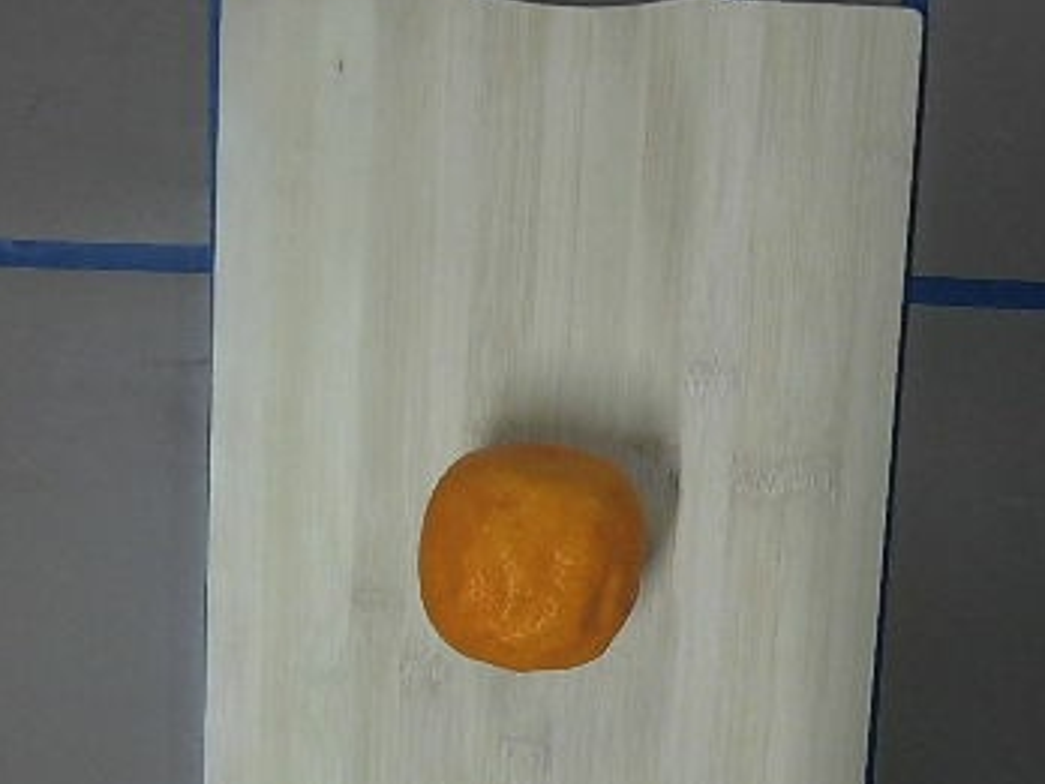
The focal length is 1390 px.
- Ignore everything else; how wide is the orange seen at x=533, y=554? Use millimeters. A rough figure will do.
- Best guess: 75 mm.
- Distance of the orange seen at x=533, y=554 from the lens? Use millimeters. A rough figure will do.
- Roughly 435 mm from the viewpoint.
